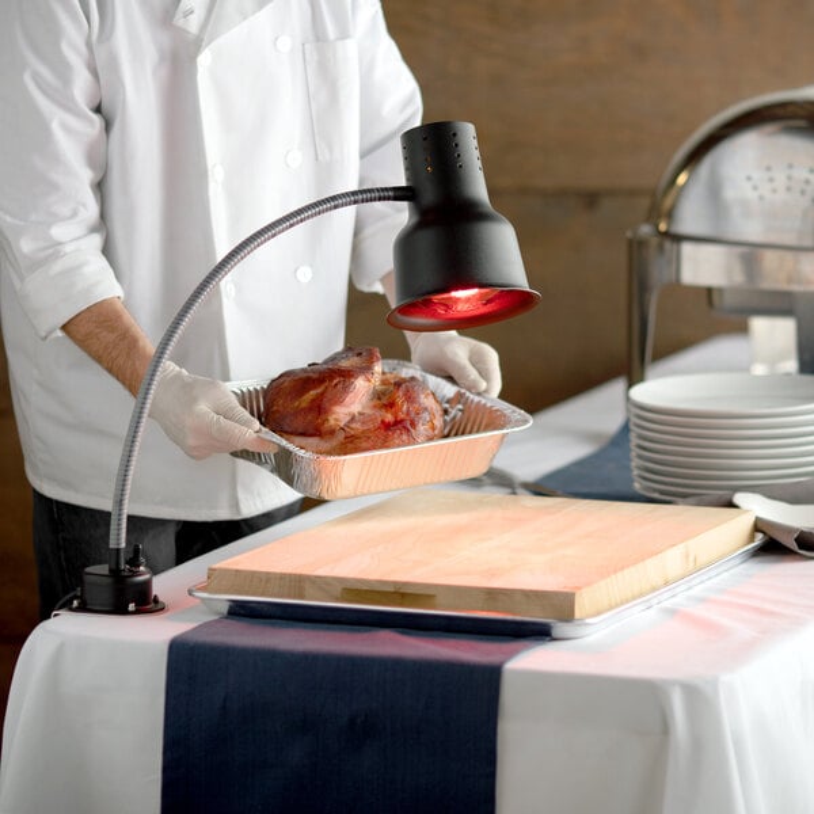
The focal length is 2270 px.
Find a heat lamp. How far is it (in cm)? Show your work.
Location: (430, 297)
Endpoints: (72, 607), (483, 183)
Span in the image = √((483 − 72)² + (607 − 183)²) = 591 px
Real span ≈ 62.0 cm
Distance = focal length × real span / span in the image = 2270 × 62.0 / 591 = 238.1 cm
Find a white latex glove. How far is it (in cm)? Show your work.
Location: (202, 415)
Endpoints: (156, 387), (273, 451)
Span in the image = √((273 − 156)² + (451 − 387)²) = 133 px
Real span ≈ 15.5 cm
Distance = focal length × real span / span in the image = 2270 × 15.5 / 133 = 264.5 cm
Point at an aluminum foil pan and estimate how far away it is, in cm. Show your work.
Location: (395, 463)
Endpoints: (235, 455), (531, 422)
Span in the image = √((531 − 235)² + (455 − 422)²) = 298 px
Real span ≈ 35.1 cm
Distance = focal length × real span / span in the image = 2270 × 35.1 / 298 = 267.4 cm
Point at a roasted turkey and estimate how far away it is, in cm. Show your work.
Location: (352, 406)
Endpoints: (263, 400), (442, 410)
Span in the image = √((442 − 263)² + (410 − 400)²) = 179 px
Real span ≈ 21.7 cm
Distance = focal length × real span / span in the image = 2270 × 21.7 / 179 = 275.2 cm
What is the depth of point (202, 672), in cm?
234.5
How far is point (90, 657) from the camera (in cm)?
238.9
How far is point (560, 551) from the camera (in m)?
2.517
